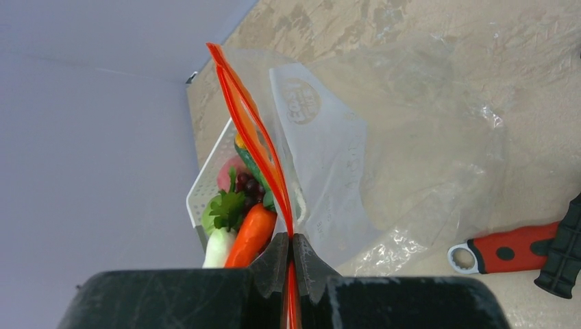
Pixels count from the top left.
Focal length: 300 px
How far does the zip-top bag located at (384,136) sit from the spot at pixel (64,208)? 0.601 m.
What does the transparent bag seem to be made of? It seems to be made of thin, clear plastic.
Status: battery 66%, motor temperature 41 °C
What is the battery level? The battery level is 66%.
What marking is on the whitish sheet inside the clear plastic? It has a faint round emblem printed on it.
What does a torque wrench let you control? How tightly a bolt is turned
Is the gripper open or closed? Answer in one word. Closed
